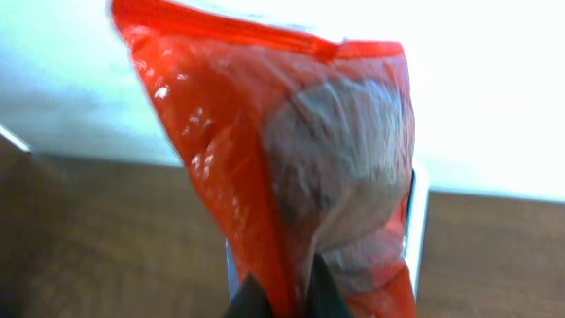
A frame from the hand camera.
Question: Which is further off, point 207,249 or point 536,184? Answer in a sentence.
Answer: Between point 207,249 and point 536,184, the more distant from the lens is point 207,249.

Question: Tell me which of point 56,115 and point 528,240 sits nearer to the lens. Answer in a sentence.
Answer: For point 56,115 versus point 528,240, closer to the camera is point 528,240.

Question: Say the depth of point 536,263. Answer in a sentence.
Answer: Point 536,263 lies at roughly 243 mm from the camera.

